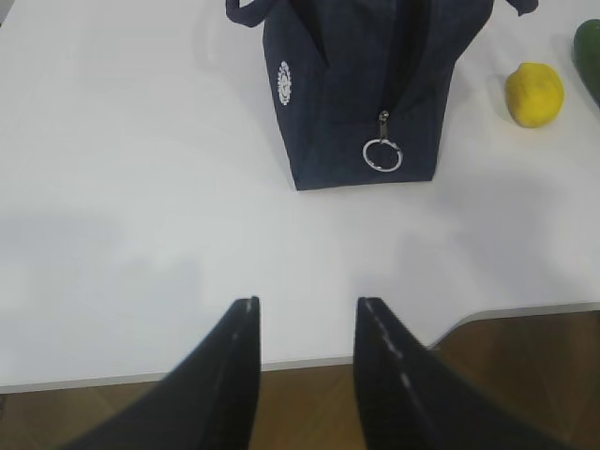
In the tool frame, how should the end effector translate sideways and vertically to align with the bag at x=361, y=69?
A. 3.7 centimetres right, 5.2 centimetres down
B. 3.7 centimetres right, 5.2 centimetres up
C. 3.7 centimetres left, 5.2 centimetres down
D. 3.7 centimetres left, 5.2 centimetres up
B
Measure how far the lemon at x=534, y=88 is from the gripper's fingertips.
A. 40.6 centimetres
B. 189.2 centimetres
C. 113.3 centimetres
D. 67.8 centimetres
A
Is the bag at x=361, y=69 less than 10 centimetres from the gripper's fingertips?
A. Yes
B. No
B
